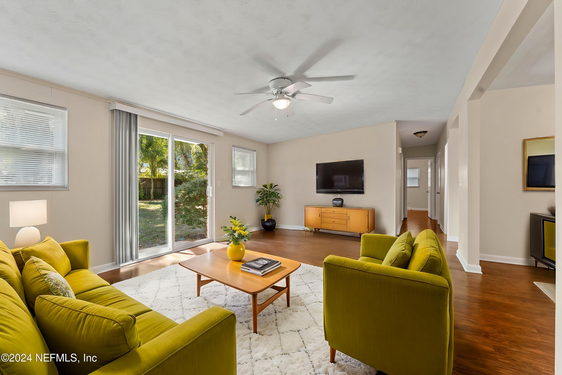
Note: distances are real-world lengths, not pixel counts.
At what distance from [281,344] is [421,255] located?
1.20 metres

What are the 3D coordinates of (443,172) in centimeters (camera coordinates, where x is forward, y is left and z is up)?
(570, -403, 38)

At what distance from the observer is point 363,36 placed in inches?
81.8

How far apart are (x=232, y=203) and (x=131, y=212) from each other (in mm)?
2357

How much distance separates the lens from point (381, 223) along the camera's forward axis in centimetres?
511

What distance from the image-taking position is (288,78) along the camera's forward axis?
9.24 feet

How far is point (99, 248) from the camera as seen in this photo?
3.31 m

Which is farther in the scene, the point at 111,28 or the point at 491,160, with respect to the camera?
the point at 491,160

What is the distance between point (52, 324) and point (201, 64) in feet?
8.11

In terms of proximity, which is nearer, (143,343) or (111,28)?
(143,343)

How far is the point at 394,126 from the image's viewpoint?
4.80 metres

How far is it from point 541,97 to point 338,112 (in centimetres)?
276

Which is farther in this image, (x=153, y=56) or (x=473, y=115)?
(x=473, y=115)

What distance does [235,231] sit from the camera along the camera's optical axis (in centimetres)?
247

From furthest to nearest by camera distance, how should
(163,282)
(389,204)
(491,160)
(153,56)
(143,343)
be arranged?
(389,204)
(491,160)
(163,282)
(153,56)
(143,343)

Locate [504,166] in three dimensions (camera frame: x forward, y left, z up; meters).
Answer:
(3.38, -3.28, 0.30)

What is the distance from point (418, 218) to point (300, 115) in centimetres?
629

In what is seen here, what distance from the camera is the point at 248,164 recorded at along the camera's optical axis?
20.8 ft

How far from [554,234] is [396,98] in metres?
2.62

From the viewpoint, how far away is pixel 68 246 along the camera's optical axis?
2.21 metres

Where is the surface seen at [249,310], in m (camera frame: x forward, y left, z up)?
(2.21, 0.30, -1.18)

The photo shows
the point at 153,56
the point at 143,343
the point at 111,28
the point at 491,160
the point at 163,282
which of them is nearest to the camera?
the point at 143,343

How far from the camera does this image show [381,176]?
5.10m
